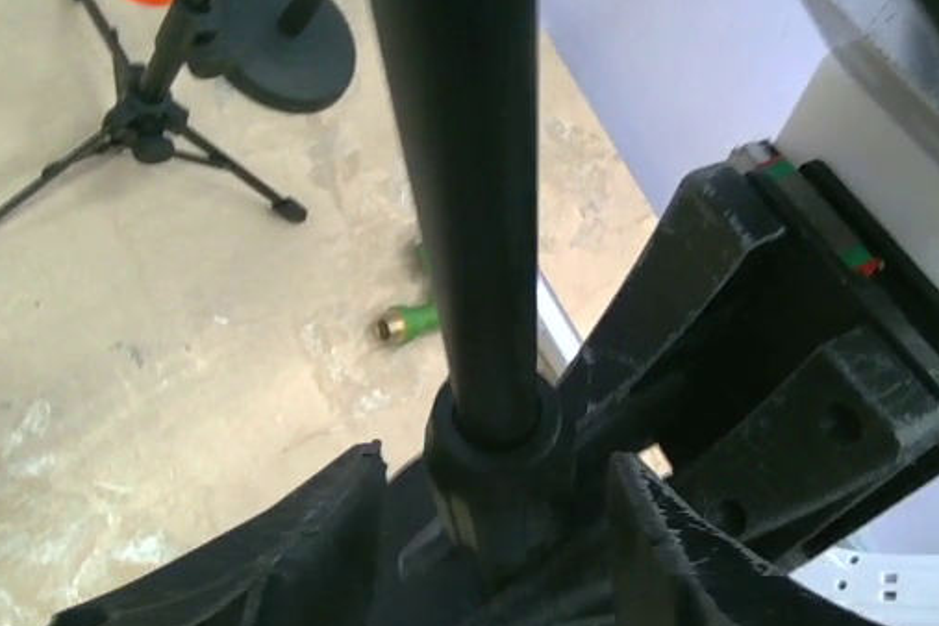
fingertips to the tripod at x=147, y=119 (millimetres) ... 368
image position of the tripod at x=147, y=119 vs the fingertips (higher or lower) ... higher
